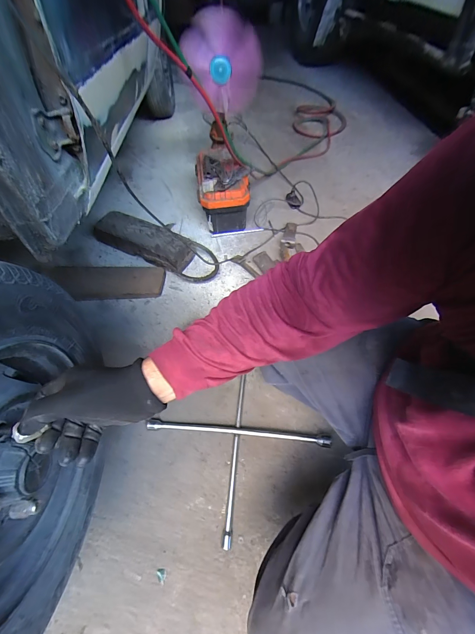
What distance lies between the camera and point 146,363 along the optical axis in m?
0.321

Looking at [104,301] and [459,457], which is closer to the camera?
[459,457]

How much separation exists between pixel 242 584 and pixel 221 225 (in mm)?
1175

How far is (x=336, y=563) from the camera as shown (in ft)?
1.241

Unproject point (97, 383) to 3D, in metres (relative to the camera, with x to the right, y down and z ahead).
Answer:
(-0.154, 0.073, 0.302)

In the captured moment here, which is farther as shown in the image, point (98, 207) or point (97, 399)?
point (98, 207)

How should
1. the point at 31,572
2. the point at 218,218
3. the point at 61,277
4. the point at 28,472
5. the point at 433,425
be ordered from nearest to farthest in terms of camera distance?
the point at 433,425 < the point at 28,472 < the point at 31,572 < the point at 61,277 < the point at 218,218

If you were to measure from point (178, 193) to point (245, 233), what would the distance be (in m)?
0.429

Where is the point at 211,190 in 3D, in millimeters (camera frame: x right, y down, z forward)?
(-103, -507, 1103)

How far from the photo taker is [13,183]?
0.423 metres

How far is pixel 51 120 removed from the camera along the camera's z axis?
0.486 metres

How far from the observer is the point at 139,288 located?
1027mm

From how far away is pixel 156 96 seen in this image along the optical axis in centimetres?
159.6

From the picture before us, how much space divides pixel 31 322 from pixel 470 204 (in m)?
0.463

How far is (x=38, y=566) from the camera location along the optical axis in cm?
39.6

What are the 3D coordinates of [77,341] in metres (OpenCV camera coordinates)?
(-0.279, 0.042, 0.478)

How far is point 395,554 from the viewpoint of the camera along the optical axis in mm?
352

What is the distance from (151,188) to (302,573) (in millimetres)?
1600

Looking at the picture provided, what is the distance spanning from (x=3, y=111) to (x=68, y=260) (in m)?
0.840

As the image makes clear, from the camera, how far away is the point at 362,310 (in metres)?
0.288

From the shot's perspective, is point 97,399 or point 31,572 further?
point 31,572

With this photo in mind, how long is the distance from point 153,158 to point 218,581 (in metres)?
1.801

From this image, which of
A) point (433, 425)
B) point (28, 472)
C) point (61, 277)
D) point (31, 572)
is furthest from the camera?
point (61, 277)
